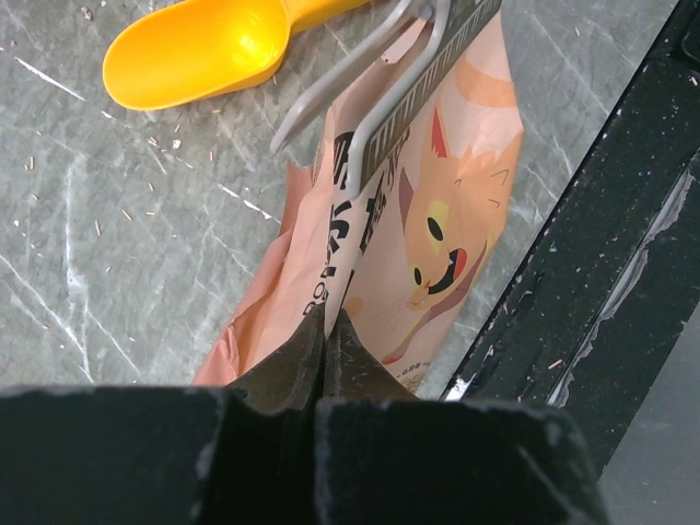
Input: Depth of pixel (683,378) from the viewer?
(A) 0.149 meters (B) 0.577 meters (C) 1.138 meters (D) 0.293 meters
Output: (D)
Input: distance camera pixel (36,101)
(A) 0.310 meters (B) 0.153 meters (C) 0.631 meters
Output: (A)
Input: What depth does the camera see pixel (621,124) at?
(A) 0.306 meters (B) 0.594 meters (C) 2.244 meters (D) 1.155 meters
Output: (A)
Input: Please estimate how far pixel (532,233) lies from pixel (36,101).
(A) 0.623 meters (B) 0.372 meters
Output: (B)
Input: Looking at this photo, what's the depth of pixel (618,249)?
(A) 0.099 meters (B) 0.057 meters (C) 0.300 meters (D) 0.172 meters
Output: (C)
